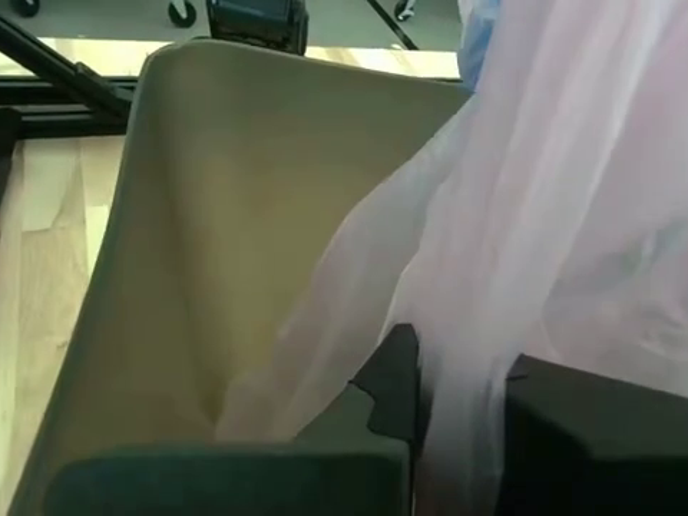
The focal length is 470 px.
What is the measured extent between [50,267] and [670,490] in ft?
1.324

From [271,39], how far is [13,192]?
251 millimetres

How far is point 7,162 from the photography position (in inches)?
15.50

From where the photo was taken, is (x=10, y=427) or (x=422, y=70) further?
(x=422, y=70)

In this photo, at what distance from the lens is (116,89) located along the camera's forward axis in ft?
1.454

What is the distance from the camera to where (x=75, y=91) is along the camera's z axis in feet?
1.387

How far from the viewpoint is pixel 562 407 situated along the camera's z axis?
0.053 meters

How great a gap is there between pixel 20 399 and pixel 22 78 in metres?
0.325

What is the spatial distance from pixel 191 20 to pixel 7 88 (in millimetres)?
1999

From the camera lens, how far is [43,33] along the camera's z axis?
6.299 ft

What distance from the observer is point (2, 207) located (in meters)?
0.381

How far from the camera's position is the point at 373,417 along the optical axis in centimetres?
6.4

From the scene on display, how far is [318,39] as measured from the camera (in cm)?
244.7

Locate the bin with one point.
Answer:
(194, 258)

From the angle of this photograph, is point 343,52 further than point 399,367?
Yes

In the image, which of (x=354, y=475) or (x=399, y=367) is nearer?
(x=354, y=475)

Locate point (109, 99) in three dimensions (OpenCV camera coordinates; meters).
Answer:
(-0.214, -0.145, 0.434)

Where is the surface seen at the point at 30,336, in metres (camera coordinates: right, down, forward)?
(-0.209, 0.052, 0.319)
